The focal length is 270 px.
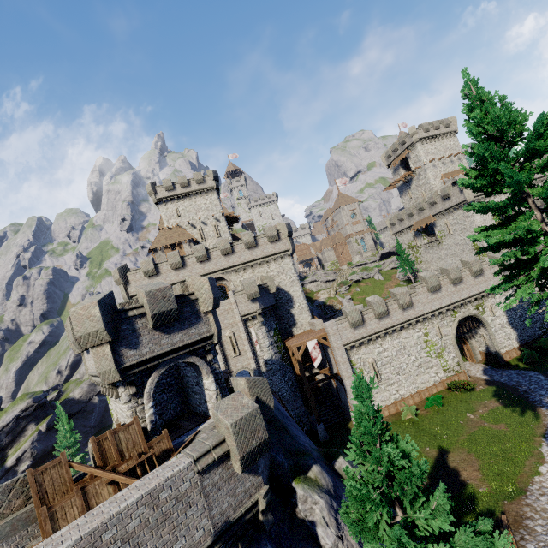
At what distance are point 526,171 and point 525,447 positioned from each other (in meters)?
19.0

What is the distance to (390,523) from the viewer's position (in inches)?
327

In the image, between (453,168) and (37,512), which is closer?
(37,512)

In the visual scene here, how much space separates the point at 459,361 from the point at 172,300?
3156 cm

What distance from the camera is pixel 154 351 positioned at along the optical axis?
42.9 feet

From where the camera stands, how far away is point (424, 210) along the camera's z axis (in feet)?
168

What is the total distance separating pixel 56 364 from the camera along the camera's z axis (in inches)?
2751

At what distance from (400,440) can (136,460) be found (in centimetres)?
1008

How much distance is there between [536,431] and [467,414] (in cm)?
476

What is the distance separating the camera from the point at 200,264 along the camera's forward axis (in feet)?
107

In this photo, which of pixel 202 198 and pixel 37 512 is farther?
pixel 202 198

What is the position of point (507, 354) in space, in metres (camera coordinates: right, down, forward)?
(26.61, 9.23, 31.25)

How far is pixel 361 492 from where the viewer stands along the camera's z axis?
784 cm

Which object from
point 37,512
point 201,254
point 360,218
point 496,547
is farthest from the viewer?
point 360,218

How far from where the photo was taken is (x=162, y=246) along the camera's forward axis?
4194 cm

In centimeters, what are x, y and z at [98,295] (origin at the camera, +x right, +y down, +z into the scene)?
(-809, 100, 1260)

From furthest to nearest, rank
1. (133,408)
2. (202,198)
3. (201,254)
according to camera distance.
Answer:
1. (202,198)
2. (201,254)
3. (133,408)

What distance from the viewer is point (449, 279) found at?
30703 mm

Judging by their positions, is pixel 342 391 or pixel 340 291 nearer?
pixel 342 391

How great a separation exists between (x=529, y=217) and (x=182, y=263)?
30.0 meters

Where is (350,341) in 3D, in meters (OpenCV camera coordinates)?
(7.84, 6.88, 28.03)

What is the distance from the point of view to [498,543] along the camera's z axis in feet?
26.2

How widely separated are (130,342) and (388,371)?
2571cm
